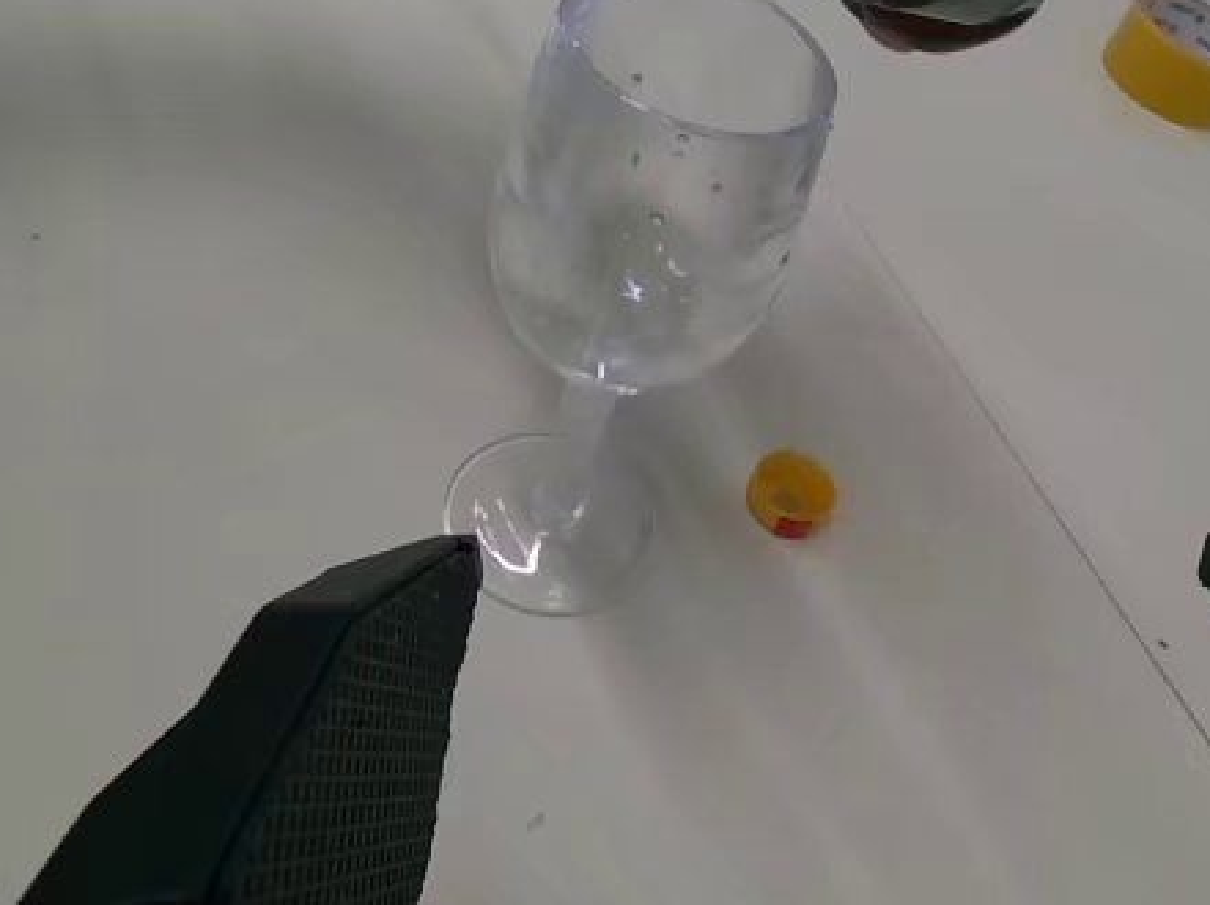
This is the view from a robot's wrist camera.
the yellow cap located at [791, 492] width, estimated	3 centimeters
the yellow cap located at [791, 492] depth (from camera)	37 centimeters
